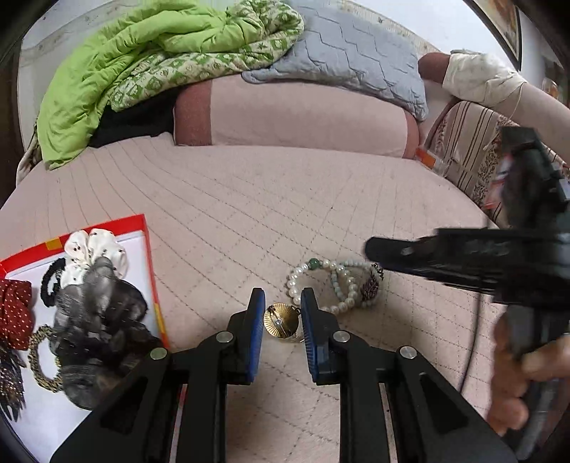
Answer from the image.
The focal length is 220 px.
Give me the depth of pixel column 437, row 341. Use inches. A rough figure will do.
7 in.
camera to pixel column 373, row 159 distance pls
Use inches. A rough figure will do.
22 in.
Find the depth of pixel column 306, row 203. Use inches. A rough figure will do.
13 in.
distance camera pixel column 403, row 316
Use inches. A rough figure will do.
8 in.
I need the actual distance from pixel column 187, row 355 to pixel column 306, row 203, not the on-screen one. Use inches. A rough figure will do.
11 in.
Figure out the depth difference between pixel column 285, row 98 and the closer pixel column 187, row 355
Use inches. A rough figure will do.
16 in.
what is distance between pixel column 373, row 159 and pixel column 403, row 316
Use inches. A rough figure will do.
19 in.
